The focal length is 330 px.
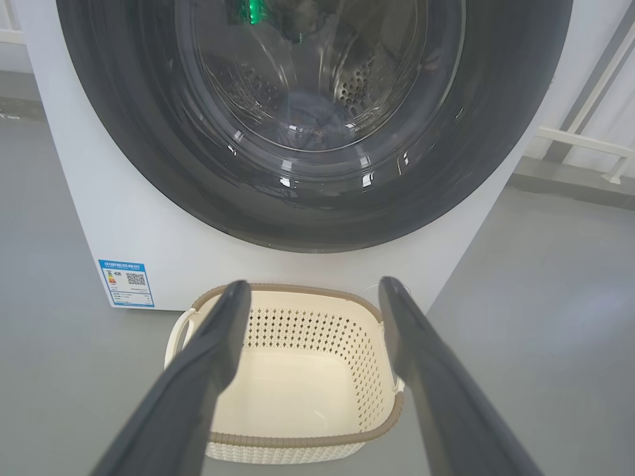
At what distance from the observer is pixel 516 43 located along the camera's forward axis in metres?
0.303

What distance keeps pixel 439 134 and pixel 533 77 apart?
0.344ft

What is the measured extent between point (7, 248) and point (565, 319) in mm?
1223

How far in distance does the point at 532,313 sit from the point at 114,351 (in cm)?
86.2

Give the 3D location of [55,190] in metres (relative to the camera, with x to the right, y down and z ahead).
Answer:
(-0.623, -0.113, 0.770)

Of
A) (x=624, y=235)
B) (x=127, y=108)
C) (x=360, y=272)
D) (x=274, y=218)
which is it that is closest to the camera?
(x=127, y=108)

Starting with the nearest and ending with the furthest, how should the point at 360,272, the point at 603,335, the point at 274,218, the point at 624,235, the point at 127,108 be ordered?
the point at 127,108
the point at 274,218
the point at 360,272
the point at 603,335
the point at 624,235

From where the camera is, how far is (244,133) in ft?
1.309

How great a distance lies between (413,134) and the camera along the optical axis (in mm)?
401

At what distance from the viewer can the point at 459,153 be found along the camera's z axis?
1.221 feet

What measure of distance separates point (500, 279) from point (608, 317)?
11.04 inches

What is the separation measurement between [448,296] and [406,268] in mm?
273

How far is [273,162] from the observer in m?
0.418

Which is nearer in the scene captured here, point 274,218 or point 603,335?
point 274,218

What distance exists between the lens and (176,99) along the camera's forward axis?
0.342 meters

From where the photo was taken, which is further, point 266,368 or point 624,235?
point 624,235

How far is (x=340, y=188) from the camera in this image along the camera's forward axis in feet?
1.357

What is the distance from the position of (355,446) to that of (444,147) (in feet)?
1.187

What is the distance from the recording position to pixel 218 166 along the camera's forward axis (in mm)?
380

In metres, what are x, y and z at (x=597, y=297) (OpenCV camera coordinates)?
(0.755, 0.162, 0.853)

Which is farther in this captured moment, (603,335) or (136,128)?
(603,335)

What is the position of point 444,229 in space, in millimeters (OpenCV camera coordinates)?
(195, -13, 497)

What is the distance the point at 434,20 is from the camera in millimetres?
342
